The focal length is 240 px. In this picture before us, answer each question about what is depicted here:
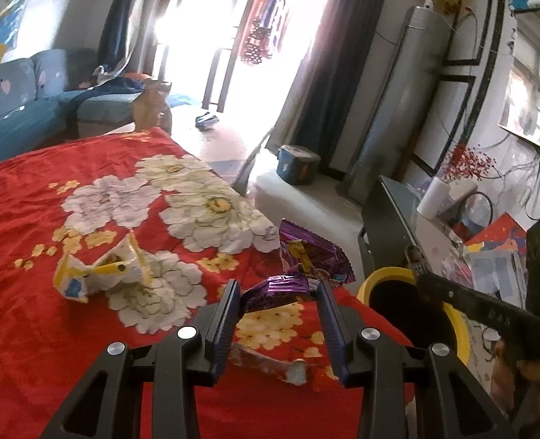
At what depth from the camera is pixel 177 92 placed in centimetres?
191.5

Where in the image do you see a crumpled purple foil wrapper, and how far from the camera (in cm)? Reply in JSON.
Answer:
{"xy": [277, 286], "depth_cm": 11.2}

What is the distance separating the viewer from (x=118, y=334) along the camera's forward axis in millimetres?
169

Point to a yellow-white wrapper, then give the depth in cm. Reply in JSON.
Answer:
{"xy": [99, 274], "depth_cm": 18.7}

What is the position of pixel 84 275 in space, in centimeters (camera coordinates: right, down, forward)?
(-17.7, 5.1, 17.7)

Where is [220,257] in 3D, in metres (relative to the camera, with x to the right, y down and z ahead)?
(-0.061, 0.046, 0.290)

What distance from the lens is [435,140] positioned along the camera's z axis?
1395mm

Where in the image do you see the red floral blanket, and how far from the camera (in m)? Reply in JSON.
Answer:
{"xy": [83, 323], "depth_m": 0.161}

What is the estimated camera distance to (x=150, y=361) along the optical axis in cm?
6.5

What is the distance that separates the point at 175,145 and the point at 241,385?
1.679ft

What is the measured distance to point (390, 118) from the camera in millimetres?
1524

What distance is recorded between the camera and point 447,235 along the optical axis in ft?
2.93

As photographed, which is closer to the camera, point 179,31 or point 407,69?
point 407,69

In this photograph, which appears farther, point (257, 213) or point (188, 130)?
point (188, 130)

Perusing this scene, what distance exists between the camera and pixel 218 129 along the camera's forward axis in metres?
1.25

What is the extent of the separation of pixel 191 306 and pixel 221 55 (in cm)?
249.6

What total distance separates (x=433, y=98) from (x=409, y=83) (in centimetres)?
31.4

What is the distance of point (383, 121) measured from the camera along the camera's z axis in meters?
1.59

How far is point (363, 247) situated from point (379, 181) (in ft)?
1.30

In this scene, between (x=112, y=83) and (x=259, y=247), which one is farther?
(x=112, y=83)
